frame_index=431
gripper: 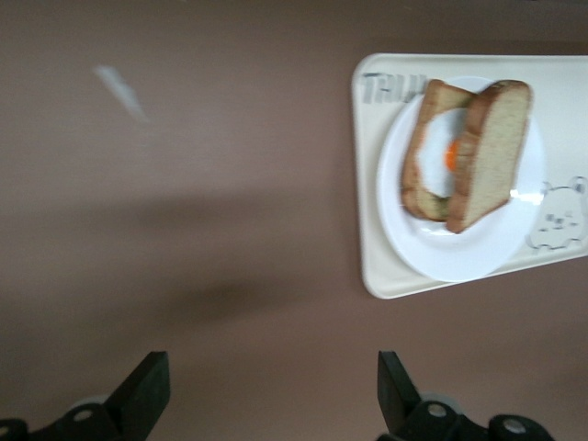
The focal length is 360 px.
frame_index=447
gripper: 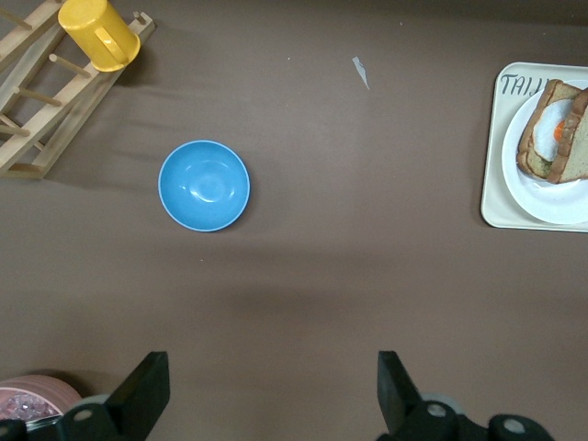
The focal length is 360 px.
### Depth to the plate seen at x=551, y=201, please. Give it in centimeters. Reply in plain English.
Measured from the camera, the plate seen at x=551, y=201 is 59.7 cm away.

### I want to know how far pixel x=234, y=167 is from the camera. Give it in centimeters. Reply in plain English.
The scene depth at pixel x=234, y=167 is 55.0 cm.

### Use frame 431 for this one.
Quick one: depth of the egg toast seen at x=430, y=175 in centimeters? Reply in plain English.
The z-distance from the camera to the egg toast seen at x=430, y=175 is 37.5 cm.

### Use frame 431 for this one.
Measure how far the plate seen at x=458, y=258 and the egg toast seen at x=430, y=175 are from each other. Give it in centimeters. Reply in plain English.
The distance from the plate seen at x=458, y=258 to the egg toast seen at x=430, y=175 is 12.5 cm.

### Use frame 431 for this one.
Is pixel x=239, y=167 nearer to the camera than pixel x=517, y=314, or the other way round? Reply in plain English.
Between pixel x=517, y=314 and pixel x=239, y=167, the lens is nearest to pixel x=239, y=167.

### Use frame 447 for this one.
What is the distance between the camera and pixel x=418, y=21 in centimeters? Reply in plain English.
The scene depth at pixel x=418, y=21 is 55.9 cm.

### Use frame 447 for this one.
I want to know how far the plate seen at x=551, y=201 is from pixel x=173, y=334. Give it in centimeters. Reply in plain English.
The direct distance between the plate seen at x=551, y=201 and pixel x=173, y=334 works out to 68.2 cm.

